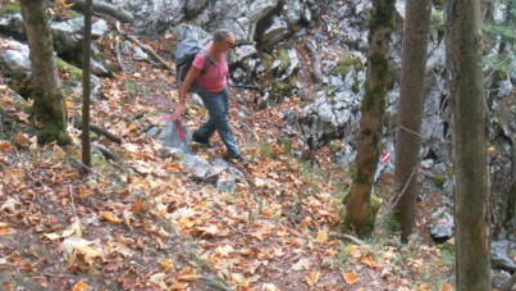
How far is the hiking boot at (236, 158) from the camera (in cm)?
885.0
